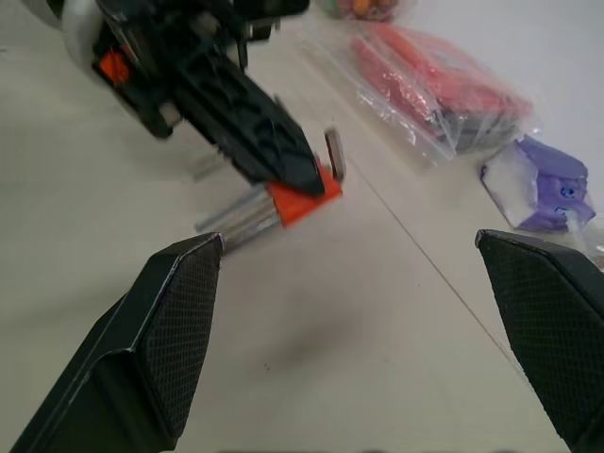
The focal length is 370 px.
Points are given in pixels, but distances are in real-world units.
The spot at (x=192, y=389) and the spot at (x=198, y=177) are 18.7 centimeters apart.
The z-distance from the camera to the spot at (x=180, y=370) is 7.0 centimeters.
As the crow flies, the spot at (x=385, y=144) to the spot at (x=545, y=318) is 36.3 centimeters.
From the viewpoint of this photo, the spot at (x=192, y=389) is 7.6 centimeters away.
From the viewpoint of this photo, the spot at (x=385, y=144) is 41.5 centimeters away.
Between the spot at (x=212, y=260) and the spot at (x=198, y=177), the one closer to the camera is the spot at (x=212, y=260).
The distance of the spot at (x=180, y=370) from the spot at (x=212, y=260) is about 3.0 centimeters.
